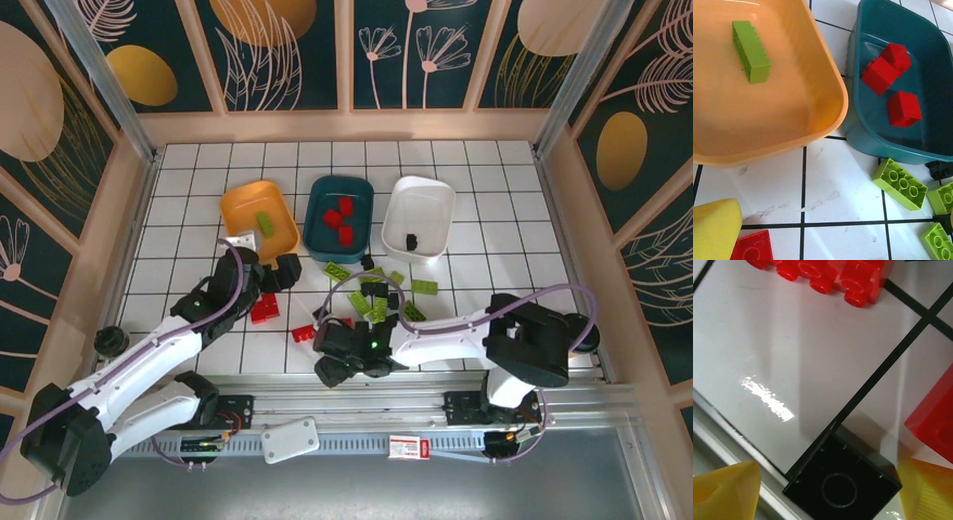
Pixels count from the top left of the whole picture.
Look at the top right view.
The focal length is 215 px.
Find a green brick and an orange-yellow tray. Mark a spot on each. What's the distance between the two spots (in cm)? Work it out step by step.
Green brick: at (750, 51), depth ≈ 22.9 cm
Orange-yellow tray: at (805, 108), depth ≈ 26.4 cm
Offset in the image plane ≈ 7.9 cm
Depth offset = 26.4 - 22.9 = 3.5 cm
Total distance = √(offset in the image plane² + depth offset²) = √(7.9² + 3.5²) = 8.6 cm
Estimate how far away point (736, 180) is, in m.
0.207
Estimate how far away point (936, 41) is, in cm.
35.2
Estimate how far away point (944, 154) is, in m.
0.280
